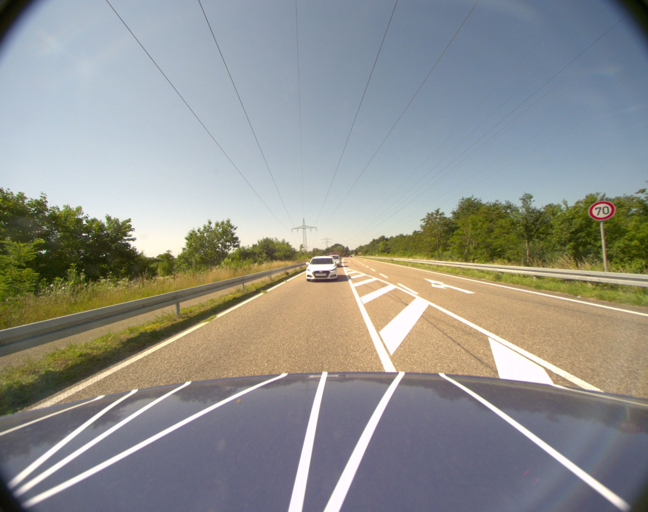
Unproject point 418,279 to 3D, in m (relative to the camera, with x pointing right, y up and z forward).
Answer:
(5.52, -1.26, 13.51)

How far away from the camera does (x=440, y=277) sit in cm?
1427

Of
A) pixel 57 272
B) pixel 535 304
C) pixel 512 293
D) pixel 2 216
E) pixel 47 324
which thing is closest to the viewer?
pixel 47 324

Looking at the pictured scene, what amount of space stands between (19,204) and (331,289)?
17.2 meters

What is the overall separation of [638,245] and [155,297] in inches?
984

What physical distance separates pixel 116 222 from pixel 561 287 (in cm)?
2533

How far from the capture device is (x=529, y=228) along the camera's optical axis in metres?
17.3

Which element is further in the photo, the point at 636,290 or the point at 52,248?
the point at 52,248

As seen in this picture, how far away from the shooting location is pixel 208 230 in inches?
1164

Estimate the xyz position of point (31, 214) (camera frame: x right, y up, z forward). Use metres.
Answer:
(-16.24, 2.44, 12.58)

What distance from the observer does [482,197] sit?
133 feet

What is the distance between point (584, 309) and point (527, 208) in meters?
14.7

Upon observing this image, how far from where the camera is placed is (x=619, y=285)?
6.23 m

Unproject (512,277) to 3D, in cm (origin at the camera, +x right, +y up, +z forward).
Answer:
(853, -86, 1040)

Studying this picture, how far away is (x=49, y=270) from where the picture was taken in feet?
46.2

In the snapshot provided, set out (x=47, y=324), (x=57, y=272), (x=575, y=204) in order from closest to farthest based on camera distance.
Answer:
(x=47, y=324) → (x=57, y=272) → (x=575, y=204)

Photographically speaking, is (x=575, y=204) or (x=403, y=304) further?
(x=575, y=204)

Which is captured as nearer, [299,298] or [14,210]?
[299,298]

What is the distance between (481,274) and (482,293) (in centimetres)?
448

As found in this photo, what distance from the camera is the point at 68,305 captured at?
263 inches

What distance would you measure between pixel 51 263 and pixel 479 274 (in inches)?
967

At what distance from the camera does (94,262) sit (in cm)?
1661

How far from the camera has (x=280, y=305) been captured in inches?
304
